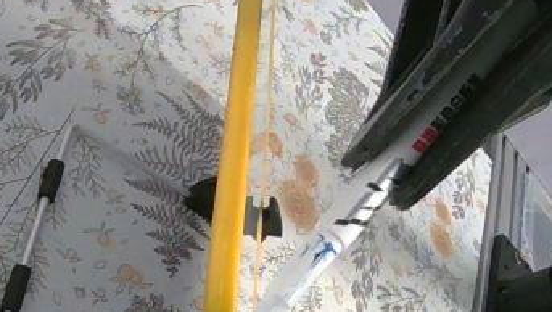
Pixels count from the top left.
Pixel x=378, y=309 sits 23.1 inches from the camera.
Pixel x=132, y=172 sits 17.9 inches from the camera.
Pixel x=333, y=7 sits 31.1 inches from the camera.
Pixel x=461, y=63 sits 6.9 inches from the camera.
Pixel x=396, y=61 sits 8.1 inches from the camera.
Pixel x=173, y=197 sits 18.6 inches from the camera.
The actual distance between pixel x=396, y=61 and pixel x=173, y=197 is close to 11.5 inches.
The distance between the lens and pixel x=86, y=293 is 15.2 inches.
